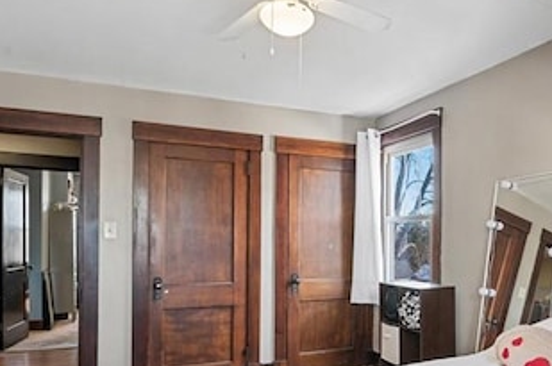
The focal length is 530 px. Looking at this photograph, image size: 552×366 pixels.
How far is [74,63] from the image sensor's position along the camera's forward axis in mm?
3871

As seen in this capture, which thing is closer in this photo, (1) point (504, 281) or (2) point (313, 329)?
(1) point (504, 281)

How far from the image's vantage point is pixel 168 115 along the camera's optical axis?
14.5ft

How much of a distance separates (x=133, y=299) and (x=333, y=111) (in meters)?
2.22

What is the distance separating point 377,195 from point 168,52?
1.98 meters

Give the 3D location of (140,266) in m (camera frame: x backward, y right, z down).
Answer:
(-4.21, -0.98, 0.65)

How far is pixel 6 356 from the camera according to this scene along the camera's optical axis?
230 inches

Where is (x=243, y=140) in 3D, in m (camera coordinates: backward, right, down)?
(-4.52, -0.23, -0.33)

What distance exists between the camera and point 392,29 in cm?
291

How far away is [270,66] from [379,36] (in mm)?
898

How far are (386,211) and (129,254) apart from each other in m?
2.07

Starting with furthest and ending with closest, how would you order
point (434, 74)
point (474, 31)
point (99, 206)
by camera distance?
1. point (99, 206)
2. point (434, 74)
3. point (474, 31)

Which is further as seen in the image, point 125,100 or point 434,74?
point 125,100

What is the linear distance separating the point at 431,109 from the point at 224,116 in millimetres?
1672

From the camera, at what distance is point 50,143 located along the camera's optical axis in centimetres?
600

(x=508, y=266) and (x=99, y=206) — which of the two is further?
(x=99, y=206)

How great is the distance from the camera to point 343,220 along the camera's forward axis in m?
4.71

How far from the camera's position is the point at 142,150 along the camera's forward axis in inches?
170

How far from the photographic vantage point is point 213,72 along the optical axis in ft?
12.7

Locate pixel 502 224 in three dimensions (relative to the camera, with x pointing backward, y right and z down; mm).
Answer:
(-3015, 1376, 243)

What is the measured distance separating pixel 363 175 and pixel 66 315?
17.9ft

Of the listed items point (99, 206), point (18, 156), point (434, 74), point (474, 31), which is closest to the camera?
point (474, 31)

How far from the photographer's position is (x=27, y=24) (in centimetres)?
325
